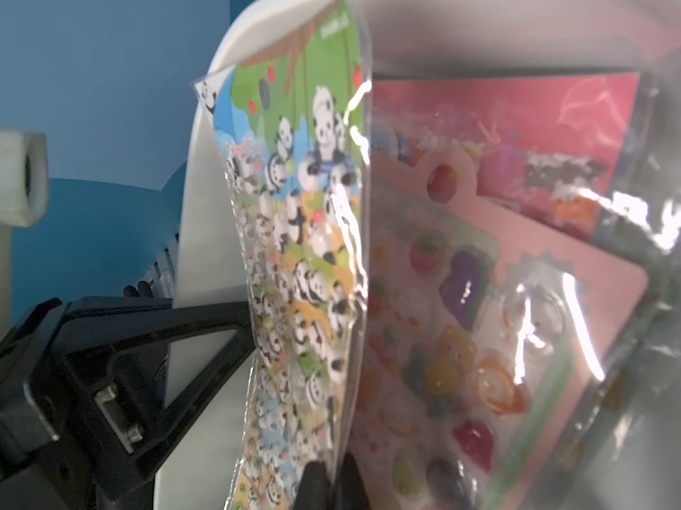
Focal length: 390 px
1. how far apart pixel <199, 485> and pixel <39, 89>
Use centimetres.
About 37.3cm.
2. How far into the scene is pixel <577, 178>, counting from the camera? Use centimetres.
About 7.4cm.
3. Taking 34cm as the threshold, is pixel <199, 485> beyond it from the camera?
Nope.
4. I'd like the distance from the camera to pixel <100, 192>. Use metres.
About 0.448m.
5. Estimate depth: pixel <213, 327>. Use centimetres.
About 15.1cm.
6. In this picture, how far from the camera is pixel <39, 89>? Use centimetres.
About 35.2cm.
